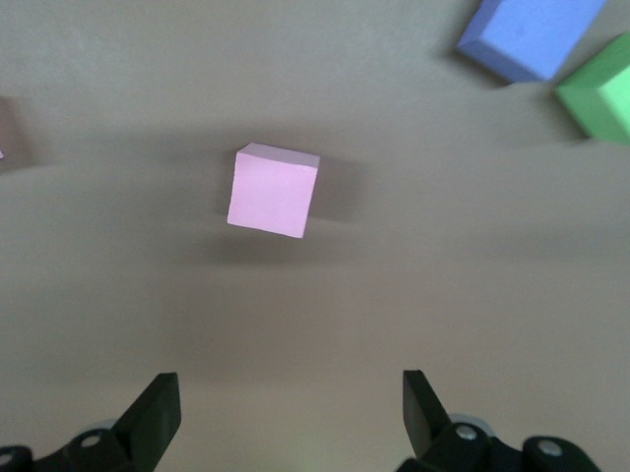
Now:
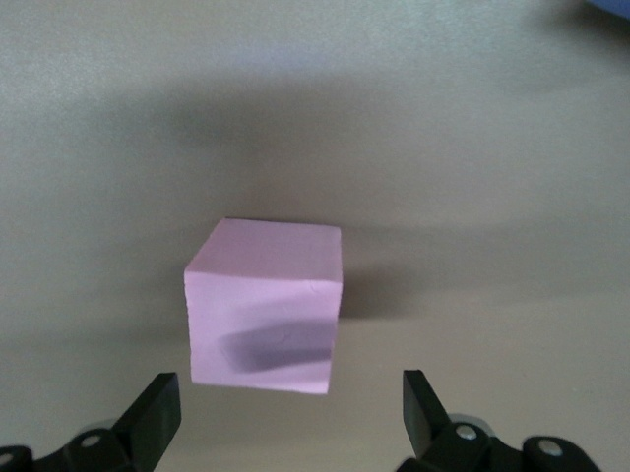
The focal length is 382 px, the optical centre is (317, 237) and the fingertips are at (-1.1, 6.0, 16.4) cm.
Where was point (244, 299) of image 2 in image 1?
[264, 171]
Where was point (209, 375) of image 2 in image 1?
[237, 218]
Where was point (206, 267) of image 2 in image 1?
[248, 152]
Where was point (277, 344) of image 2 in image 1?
[278, 202]
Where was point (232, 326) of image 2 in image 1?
[256, 187]
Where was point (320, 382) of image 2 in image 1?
[299, 229]
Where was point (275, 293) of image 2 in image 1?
[281, 170]
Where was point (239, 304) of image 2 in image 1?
[261, 174]
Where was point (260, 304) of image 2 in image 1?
[273, 175]
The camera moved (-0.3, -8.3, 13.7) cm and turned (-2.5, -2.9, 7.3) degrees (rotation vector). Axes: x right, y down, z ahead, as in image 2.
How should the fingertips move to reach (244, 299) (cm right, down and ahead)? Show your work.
Match in image 1: (264, 171)
Lens distortion: small
Corrected for the turn = (264, 171) rotated by (2.5, 2.9, -7.3) degrees = (274, 160)
Disparity in y = 160 - 299 = -139 px
Pixels from centre = 160 - 237 = -77 px
Depth = (focal length * move down - pixels from centre * move ahead) / disparity = (382 * (-8.3) - (-77) * 13.7) / (-139) = (-3170.6 - (-1054.9)) / (-139) = -2115.7 / (-139) = 15.2 cm
Right of the camera = (x - centre x) * depth / focal length = (244 - 317) * 15.2 / 382 = -2.9 cm
Down from the camera = (y - centre y) * depth / focal length = (299 - 237) * 15.2 / 382 = 2.5 cm
Offset = (right, down, depth) - fingertips = (-2.9, 2.5, 15.2) - (-1.1, 6.0, 16.4) = (-1.8, -3.5, -1.2) cm
Is that point where the fingertips would close? no
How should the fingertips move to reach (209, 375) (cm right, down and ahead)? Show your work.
Match in image 1: (237, 218)
Lens distortion: small
Corrected for the turn = (237, 218) rotated by (2.5, 2.9, -7.3) degrees = (254, 211)
Disparity in y = 211 - 375 = -164 px
Pixels from centre = 211 - 237 = -26 px
Depth = (focal length * move down - pixels from centre * move ahead) / disparity = (382 * (-8.3) - (-26) * 13.7) / (-164) = (-3170.6 - (-356.2)) / (-164) = -2814.4 / (-164) = 17.2 cm
Right of the camera = (x - centre x) * depth / focal length = (209 - 317) * 17.2 / 382 = -4.9 cm
Down from the camera = (y - centre y) * depth / focal length = (375 - 237) * 17.2 / 382 = 6.2 cm
Offset = (right, down, depth) - fingertips = (-4.9, 6.2, 17.2) - (-1.1, 6.0, 16.4) = (-3.8, 0.2, 0.8) cm
Is that point where the fingertips would close? maybe
